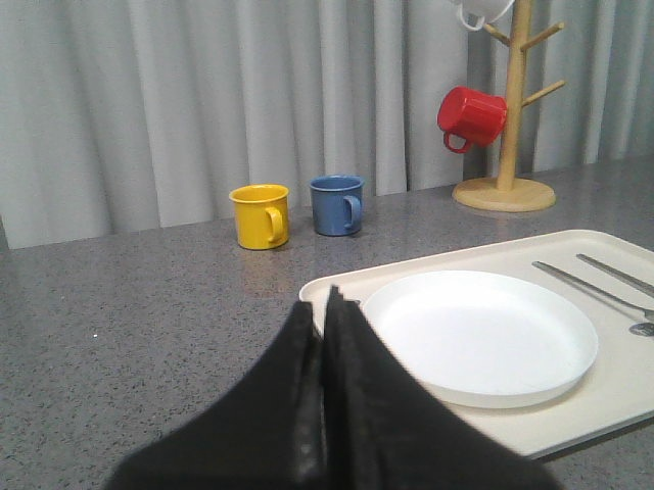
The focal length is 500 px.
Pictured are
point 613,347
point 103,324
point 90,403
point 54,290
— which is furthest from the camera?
point 54,290

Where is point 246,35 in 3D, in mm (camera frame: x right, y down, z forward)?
(-114, -262, 704)

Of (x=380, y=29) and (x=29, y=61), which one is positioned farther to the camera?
(x=380, y=29)

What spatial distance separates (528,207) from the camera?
73.5 centimetres

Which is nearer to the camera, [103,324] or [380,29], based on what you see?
[103,324]

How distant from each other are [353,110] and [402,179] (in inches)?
5.88

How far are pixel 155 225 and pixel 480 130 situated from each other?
0.50 m

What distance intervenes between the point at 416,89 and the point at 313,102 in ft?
0.58

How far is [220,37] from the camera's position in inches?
27.94

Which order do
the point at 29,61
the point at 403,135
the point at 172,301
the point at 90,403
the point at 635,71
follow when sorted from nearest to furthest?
1. the point at 90,403
2. the point at 172,301
3. the point at 29,61
4. the point at 403,135
5. the point at 635,71

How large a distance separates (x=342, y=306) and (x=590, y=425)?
29.6 centimetres

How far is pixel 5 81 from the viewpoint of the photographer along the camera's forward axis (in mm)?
621

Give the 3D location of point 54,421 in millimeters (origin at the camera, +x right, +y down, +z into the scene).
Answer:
(-196, 142, 361)

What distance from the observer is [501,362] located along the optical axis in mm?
395

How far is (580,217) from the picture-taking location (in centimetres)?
70.2

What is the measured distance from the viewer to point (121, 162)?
0.72 meters

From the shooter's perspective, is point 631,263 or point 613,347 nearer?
point 613,347

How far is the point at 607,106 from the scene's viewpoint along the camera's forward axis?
97.4cm

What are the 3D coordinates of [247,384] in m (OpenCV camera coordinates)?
(-0.013, 0.026, 0.081)

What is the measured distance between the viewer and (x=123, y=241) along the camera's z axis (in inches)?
27.70

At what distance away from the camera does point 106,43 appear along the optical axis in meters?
0.66

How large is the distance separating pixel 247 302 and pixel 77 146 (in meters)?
0.35

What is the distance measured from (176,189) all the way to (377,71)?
0.36 meters
